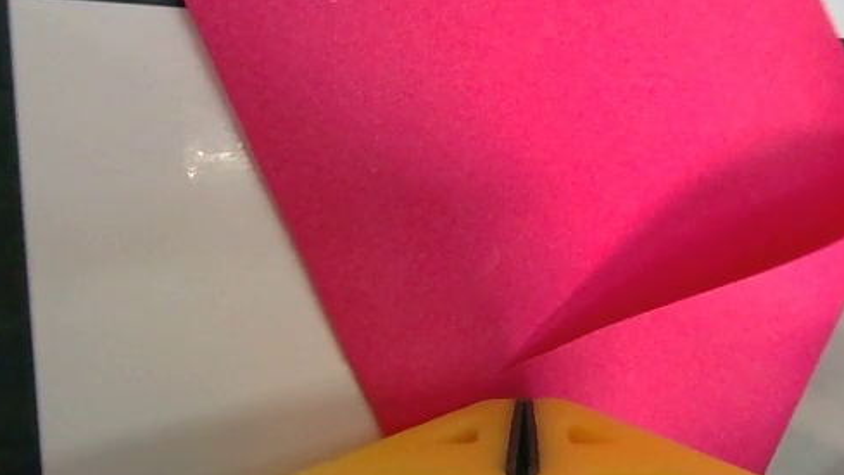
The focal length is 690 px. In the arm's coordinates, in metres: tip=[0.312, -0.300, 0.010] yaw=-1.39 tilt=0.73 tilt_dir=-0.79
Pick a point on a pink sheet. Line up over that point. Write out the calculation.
Pink sheet: pixel (575, 154)
Going straight down, the gripper lands at: (513, 423)
Error right in the image ≈ 0.011 m
Error up in the image ≈ 0.038 m
Image right, in the arm's axes = (cos(yaw), sin(yaw)) = (cos(-1.39), sin(-1.39)) = (0.180, -0.984)
Image up, in the arm's axes = (-sin(yaw), cos(yaw)) = (0.984, 0.180)
Move = error right × image right + error up × image up = 0.011 × (0.180, -0.984) + 0.038 × (0.984, 0.180) = (0.039, -0.004) m
New position = tip + move = (0.312, -0.300) + (0.039, -0.004) = (0.351, -0.304) m
Distance to move = √(0.039² + (-0.004)²) = 0.039 m
Lined up already (within 0.02 m)? 0.039 ≥ 0.02, so no
